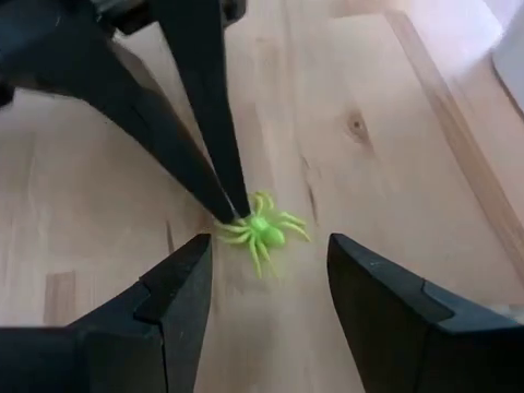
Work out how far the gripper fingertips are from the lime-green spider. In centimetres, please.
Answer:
It measures 2.1 cm.
